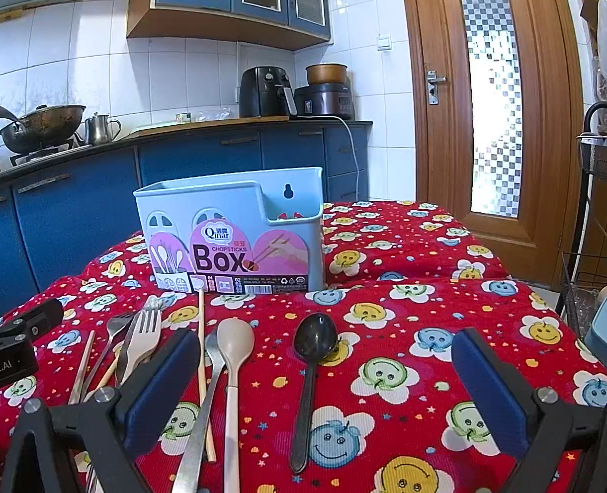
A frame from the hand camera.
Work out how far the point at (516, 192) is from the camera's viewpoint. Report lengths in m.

~1.181m

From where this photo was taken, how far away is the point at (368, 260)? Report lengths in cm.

~32.9cm

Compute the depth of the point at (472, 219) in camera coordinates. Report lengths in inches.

~53.9in

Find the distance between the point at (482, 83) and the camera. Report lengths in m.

~1.104m

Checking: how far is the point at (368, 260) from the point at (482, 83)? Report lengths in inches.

~52.8in

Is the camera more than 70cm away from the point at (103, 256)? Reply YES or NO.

NO

